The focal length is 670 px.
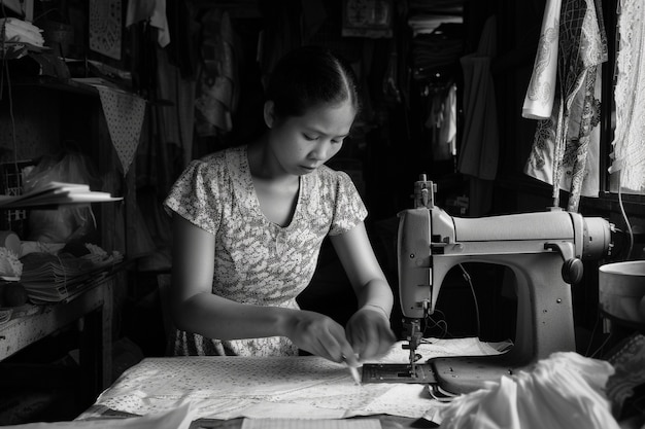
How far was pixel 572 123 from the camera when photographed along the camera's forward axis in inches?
81.0

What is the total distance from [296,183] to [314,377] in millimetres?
621

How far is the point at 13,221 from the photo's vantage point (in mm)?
2717

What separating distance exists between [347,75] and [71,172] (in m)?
1.63

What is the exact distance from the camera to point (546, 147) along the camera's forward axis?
2178 mm

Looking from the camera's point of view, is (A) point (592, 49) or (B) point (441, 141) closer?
(A) point (592, 49)

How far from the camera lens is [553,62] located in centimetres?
209

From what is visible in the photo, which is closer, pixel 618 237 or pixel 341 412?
pixel 341 412

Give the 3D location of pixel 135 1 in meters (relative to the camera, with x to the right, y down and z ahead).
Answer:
(-0.99, -1.13, 3.58)

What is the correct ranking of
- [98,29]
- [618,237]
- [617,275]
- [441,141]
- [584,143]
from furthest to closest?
1. [441,141]
2. [98,29]
3. [584,143]
4. [618,237]
5. [617,275]

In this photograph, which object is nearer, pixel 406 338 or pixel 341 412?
pixel 341 412

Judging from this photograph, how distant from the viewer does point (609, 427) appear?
0.81 m

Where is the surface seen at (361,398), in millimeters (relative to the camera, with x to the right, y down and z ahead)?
(77, 369, 1347)

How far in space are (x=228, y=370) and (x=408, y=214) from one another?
0.54 meters

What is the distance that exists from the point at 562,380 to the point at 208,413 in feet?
2.20

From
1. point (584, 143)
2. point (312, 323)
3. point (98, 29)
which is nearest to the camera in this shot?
point (312, 323)

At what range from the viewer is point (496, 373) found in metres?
1.46

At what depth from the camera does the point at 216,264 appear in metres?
1.83

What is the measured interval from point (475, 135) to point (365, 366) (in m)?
2.44

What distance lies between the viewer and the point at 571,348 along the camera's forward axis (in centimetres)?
147

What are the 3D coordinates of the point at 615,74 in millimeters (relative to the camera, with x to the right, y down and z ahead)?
(785, -375, 1804)

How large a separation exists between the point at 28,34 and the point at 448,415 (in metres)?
1.99

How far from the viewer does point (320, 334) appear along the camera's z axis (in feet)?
4.46
